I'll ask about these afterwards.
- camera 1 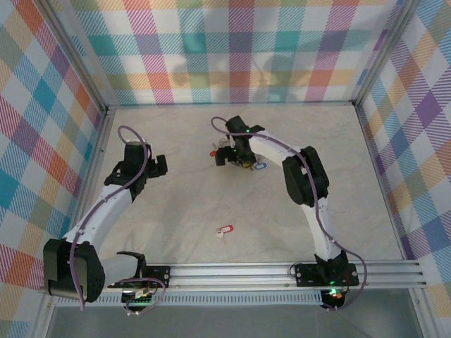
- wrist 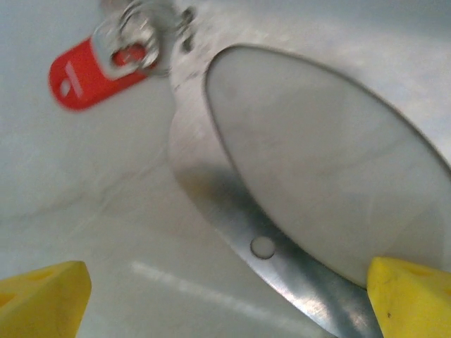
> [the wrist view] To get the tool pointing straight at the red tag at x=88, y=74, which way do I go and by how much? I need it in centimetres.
left 5.3 centimetres, up 5.9 centimetres
